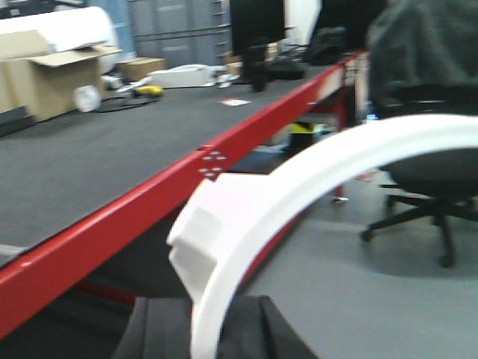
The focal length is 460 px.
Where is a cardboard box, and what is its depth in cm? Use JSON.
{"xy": [37, 79], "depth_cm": 173.7}
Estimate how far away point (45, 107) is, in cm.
178.4
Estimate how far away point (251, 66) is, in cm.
182.4
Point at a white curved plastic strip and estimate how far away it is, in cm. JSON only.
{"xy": [232, 215], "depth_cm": 10.9}
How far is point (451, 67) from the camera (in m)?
1.95
